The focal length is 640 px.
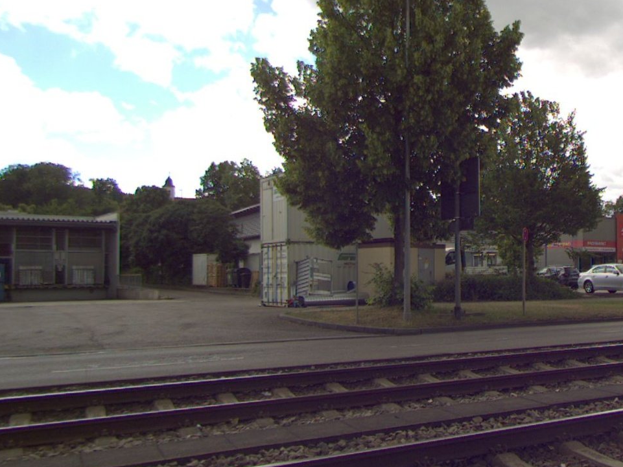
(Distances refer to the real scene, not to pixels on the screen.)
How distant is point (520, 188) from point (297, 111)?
11261mm

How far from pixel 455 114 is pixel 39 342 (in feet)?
40.8

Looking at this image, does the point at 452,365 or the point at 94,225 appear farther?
the point at 94,225

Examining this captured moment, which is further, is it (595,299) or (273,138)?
(595,299)

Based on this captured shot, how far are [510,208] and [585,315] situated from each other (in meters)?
6.63

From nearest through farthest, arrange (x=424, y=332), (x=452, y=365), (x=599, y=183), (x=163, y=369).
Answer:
(x=452, y=365)
(x=163, y=369)
(x=424, y=332)
(x=599, y=183)

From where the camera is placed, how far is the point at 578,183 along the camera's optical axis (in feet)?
86.8

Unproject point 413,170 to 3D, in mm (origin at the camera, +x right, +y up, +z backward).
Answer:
(2997, 1779, -18569)

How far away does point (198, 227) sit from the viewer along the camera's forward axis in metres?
48.2

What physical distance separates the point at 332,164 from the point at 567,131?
14.3 metres

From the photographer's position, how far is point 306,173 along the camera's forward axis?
18.4m

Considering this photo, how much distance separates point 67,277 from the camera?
5486cm

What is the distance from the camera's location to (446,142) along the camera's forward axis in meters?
18.1

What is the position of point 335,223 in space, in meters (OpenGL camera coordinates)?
(0.73, 0.28, -18.44)

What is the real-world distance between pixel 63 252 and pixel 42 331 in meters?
39.5

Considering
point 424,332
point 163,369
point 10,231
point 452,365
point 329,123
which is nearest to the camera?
point 452,365

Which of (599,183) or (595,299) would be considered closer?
(595,299)

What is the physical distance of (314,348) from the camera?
12.4 m

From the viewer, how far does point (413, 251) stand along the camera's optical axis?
1034 inches

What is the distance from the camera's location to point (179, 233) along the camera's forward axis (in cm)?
5617

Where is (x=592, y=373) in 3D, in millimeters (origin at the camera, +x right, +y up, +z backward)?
(3579, -1724, -7661)

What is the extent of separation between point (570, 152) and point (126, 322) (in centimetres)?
1826

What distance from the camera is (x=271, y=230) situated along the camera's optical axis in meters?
27.6
